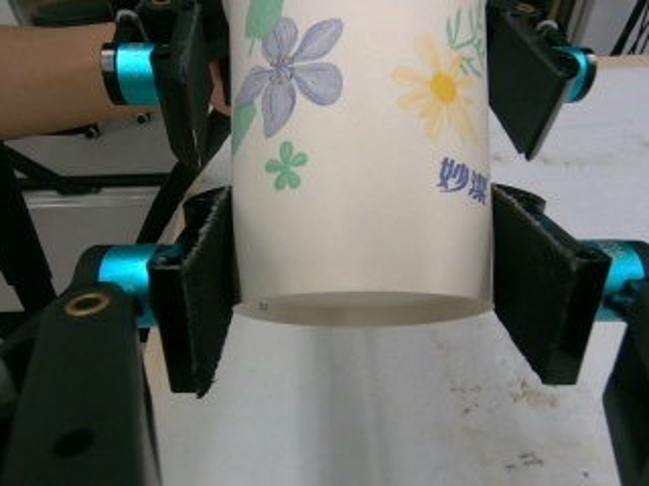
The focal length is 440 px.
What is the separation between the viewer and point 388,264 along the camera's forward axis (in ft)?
0.227

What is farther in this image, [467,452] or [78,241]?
[78,241]

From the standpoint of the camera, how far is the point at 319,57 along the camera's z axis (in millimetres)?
73

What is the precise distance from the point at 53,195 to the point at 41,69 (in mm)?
1389

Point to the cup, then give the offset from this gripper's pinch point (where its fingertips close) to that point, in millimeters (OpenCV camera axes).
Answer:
[362, 183], offset (-3, -16, -43)

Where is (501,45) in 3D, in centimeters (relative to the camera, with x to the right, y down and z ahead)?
(5.5, -6.2, 13.7)

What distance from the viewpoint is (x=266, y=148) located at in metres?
0.076

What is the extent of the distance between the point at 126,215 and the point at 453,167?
1457mm

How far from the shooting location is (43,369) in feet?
0.182

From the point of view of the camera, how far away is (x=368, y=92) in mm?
70

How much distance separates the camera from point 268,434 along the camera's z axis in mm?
196

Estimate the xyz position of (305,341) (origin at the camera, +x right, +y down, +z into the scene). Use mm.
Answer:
(-10, 52, 234)

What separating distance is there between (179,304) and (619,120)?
0.469 meters

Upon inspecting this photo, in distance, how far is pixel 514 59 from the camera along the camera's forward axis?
130mm

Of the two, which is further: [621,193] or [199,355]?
[621,193]

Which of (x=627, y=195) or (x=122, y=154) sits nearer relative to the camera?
(x=627, y=195)

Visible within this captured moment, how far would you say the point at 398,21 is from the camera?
0.239 ft
